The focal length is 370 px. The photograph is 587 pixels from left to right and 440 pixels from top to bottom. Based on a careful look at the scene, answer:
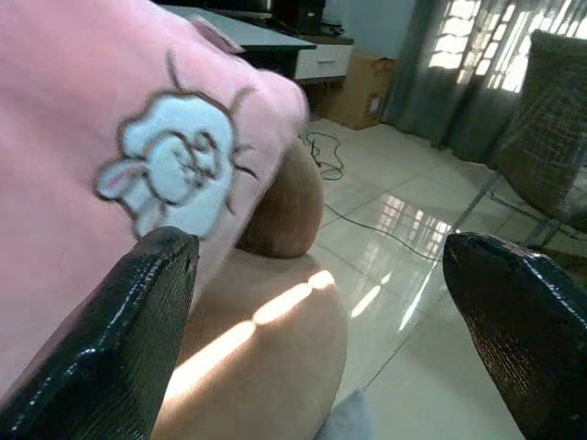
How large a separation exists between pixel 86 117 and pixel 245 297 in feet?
1.75

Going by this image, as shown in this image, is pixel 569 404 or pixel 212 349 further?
pixel 212 349

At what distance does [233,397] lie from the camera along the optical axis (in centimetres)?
51.8

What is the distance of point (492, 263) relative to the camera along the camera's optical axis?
81 mm

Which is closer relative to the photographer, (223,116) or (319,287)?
(223,116)

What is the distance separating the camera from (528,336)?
70 mm

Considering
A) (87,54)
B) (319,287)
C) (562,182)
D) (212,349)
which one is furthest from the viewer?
(562,182)

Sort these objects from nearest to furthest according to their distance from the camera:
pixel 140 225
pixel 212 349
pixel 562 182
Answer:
1. pixel 140 225
2. pixel 212 349
3. pixel 562 182

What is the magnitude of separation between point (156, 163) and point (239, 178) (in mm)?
74

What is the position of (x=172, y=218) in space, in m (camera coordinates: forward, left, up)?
(0.236, 0.076, 0.000)

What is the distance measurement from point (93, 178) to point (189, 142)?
0.207 ft

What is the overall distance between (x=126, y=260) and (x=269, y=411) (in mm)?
522

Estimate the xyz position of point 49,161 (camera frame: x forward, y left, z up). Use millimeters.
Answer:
(176, 115, 27)

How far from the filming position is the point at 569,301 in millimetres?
63

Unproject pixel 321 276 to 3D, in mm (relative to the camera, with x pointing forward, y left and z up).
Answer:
(801, -62, -125)

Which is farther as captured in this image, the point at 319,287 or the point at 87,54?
the point at 319,287

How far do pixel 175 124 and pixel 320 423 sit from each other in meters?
0.52

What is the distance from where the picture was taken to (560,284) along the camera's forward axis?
0.220 feet

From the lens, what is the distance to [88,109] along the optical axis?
0.18m

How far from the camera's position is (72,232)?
18.6 cm

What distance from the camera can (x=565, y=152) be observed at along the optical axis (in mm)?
1139

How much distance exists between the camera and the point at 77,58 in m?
0.18

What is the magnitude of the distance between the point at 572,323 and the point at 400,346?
1.19 metres
